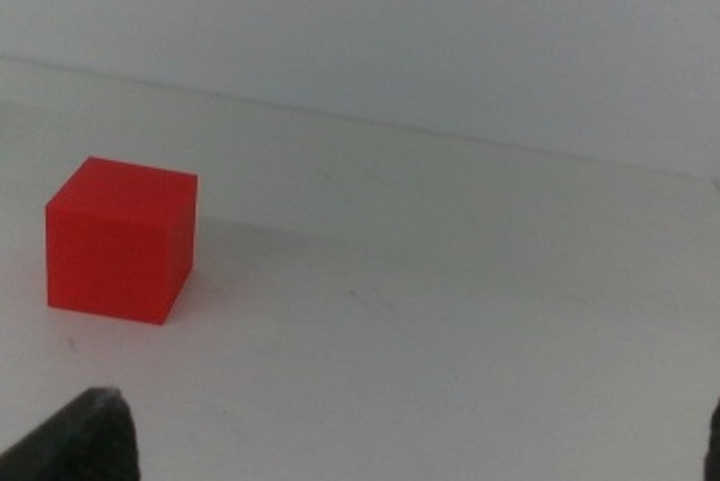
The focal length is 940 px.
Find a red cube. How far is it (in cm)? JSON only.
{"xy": [119, 213], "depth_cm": 39.4}
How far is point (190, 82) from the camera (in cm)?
65.9
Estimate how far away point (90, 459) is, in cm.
9.8
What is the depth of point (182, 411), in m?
0.359
